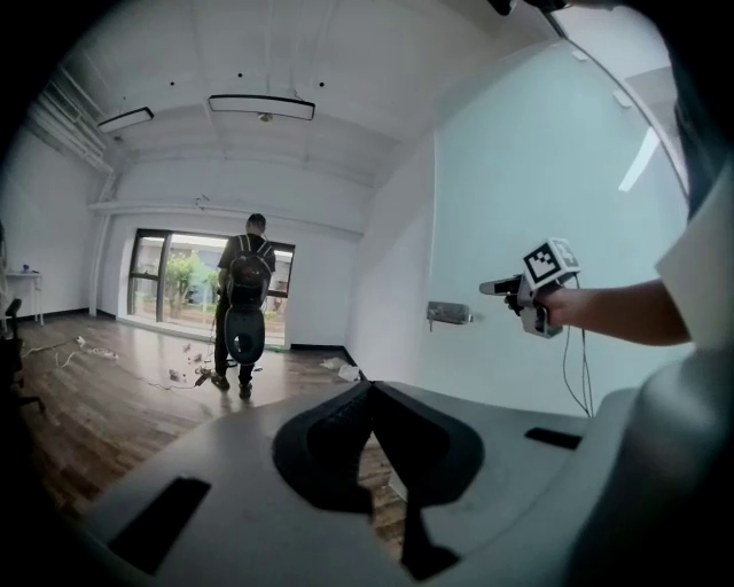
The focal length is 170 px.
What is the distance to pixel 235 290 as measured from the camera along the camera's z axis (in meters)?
1.161

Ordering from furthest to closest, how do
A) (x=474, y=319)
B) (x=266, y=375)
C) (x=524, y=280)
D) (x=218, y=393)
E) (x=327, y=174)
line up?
(x=327, y=174) > (x=266, y=375) > (x=218, y=393) > (x=474, y=319) > (x=524, y=280)

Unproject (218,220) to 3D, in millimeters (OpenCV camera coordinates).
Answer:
(-2509, -1240, 2221)

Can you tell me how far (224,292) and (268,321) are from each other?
1.629 meters

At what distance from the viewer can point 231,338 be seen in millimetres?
1147

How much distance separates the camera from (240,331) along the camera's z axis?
3.878 feet

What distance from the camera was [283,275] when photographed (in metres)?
2.708

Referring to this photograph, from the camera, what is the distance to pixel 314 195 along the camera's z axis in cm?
258.4

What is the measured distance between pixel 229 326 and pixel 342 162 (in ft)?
9.360

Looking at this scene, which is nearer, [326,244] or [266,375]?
[266,375]

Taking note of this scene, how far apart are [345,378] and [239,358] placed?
4.032 feet

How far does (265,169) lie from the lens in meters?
2.244

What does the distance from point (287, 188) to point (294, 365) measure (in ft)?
8.961

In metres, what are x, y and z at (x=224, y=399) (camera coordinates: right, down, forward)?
(-1.293, 0.940, 1.136)

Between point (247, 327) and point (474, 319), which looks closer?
point (474, 319)

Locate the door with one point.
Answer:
(538, 173)

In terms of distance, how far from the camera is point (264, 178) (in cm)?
226.0

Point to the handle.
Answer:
(449,312)

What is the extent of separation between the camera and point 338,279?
292.4cm
